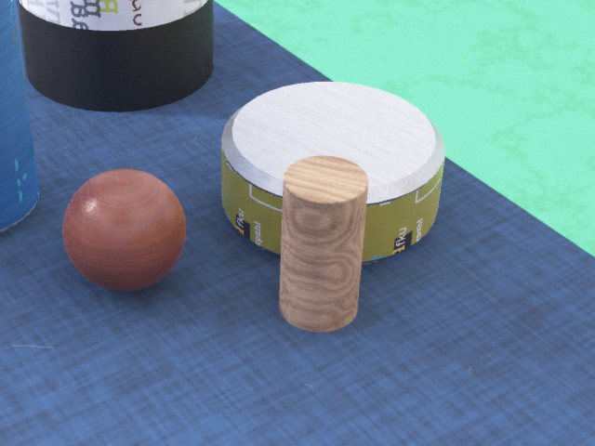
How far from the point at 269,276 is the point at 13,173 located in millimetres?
101

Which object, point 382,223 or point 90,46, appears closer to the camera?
point 382,223

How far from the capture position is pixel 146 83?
0.495 m

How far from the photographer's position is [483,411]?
1.179 ft

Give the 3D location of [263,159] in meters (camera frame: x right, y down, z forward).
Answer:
(-0.012, -0.023, 0.409)

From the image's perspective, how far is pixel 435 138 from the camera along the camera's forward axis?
425mm

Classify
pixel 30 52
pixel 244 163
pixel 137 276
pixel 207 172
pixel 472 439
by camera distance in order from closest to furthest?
pixel 472 439
pixel 137 276
pixel 244 163
pixel 207 172
pixel 30 52

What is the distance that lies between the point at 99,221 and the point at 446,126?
161.2cm

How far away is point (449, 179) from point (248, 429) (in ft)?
0.532

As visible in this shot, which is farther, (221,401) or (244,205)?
(244,205)

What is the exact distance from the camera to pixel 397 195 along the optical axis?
400 mm

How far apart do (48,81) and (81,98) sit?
0.058 ft

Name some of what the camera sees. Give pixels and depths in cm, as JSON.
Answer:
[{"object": "cylinder", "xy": [322, 242], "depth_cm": 36.3}, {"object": "ball", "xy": [124, 229], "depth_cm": 37.3}]

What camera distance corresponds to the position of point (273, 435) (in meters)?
0.348

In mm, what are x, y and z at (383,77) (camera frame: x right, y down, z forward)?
(159, -268, 2078)

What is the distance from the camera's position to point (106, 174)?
1.268 feet

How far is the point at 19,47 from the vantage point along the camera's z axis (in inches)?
15.66

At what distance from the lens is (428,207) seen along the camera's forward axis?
41.8 cm
